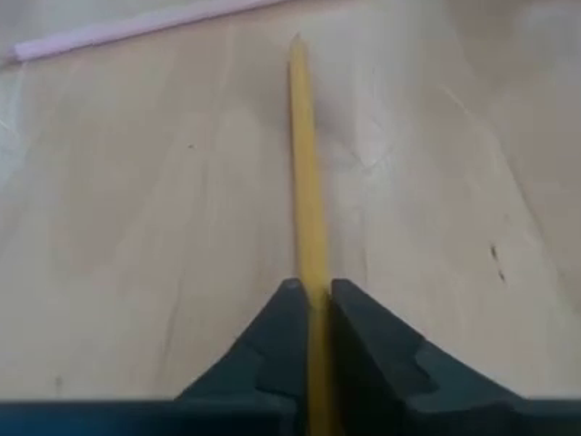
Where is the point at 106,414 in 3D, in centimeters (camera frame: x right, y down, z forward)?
(-1.4, 1.5, 3.5)

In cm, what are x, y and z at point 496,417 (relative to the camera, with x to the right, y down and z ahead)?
(1.6, 1.6, 3.8)

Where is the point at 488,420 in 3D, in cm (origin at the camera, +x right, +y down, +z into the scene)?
(1.6, 1.7, 3.9)

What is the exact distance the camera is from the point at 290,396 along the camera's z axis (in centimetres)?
6.1

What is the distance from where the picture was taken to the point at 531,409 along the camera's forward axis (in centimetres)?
3.6

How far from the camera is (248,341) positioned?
74 mm

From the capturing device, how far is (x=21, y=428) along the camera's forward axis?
0.034 m

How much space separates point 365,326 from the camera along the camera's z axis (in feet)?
0.265

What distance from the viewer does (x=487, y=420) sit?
3.9cm

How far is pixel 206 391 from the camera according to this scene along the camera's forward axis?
0.060m

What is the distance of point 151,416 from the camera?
0.114 ft

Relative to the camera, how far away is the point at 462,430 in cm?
4.4
